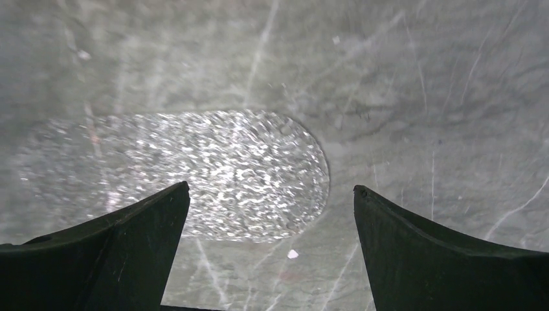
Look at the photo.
1. What's the range from the camera to point (133, 54)?
The depth is 22.2 centimeters.
2. Tell me the distance from the viewpoint to point (210, 297).
28.6 centimeters, roughly.
3. Tell me how far into the scene the tray located at (213, 148) sits, measured from the camera.
Maybe 23.5 centimeters.
4. Let me know the depth of point (524, 103).
Estimated at 19.1 centimeters.
5. Could you check which is nearer to the camera, point (300, 222) or point (461, 156)?
Pretty sure it's point (461, 156).
6. Say whether point (234, 50) is located less than 49 centimeters from the camera that shot this. (Y/N)
Y
